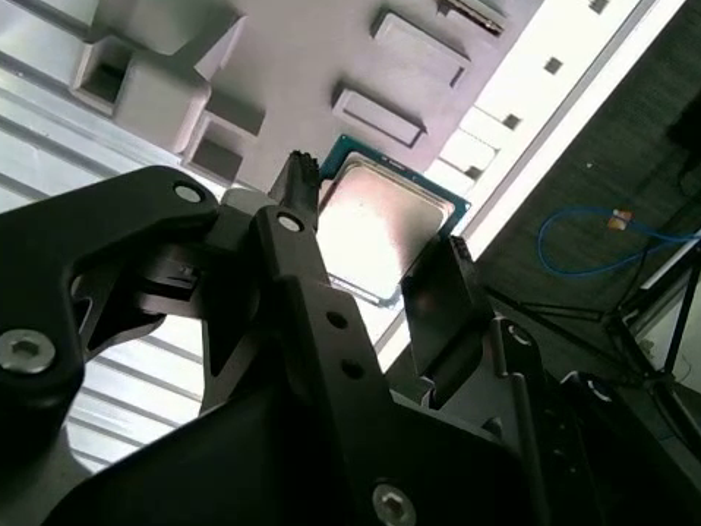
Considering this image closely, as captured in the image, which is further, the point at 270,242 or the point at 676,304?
the point at 676,304

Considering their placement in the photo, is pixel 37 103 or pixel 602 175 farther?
pixel 602 175

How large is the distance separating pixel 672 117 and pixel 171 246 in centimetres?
137.4

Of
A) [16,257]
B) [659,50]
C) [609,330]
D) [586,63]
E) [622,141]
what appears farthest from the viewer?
[609,330]

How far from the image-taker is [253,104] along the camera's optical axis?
350mm

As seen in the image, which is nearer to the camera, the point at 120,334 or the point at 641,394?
the point at 120,334

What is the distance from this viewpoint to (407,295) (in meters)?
0.155

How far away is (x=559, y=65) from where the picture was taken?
35.0cm

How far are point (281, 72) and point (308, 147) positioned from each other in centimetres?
4.9

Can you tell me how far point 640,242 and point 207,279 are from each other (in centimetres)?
147.4

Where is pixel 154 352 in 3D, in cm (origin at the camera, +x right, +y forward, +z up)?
(-15.8, 45.9, -7.2)

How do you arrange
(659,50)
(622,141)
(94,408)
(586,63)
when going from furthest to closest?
(622,141), (659,50), (94,408), (586,63)

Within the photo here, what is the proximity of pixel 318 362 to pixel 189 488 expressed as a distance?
0.023m

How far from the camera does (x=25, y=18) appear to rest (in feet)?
1.072

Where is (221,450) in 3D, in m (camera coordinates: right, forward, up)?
(-0.015, 0.068, -0.022)

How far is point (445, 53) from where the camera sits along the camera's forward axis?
0.327 meters

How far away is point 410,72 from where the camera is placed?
342 mm

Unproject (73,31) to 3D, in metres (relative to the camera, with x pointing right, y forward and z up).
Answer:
(-0.163, 0.332, 0.136)

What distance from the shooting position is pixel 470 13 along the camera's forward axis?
304 millimetres

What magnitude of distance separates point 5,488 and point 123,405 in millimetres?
468

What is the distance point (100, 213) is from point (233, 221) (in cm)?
2.9

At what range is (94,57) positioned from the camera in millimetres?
307

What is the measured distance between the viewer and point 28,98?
35.2cm
